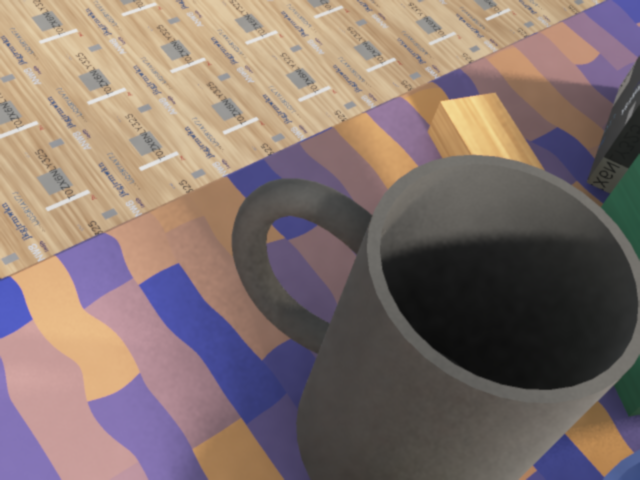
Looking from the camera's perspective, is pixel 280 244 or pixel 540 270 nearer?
pixel 540 270

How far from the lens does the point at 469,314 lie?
275 mm

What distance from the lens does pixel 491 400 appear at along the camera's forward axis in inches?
7.36

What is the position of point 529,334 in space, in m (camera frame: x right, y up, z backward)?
(0.061, -0.027, -0.259)

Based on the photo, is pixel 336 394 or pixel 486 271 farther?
pixel 486 271

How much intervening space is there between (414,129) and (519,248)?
0.124m

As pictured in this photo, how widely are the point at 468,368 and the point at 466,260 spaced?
5.1 cm

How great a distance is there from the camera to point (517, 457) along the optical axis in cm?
21.3

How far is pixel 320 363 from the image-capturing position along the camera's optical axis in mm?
244

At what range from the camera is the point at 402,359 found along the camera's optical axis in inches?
7.64

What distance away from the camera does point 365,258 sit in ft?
0.661

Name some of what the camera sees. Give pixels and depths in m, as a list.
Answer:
- mug (473, 296): 0.268 m

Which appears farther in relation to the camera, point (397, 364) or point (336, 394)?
point (336, 394)

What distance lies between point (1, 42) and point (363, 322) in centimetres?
150.7

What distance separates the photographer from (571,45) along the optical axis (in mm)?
410

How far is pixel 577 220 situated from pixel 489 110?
130 mm

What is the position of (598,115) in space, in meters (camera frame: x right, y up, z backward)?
(0.120, 0.053, -0.385)

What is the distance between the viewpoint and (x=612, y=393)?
0.997 feet
